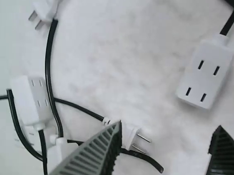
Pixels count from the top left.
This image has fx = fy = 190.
Which one is more in the foreground, the white socket block at (205, 74) or the loose plug at (129, 136)?
Answer:
the white socket block
Is the white socket block at (205, 74)'s width bigger than 5 cm?
Answer:
no
Length of the white socket block at (205, 74) (longest side)?
Answer:
5 cm
how far the white socket block at (205, 74) from the loose plug at (129, 136)
Answer:
9 cm
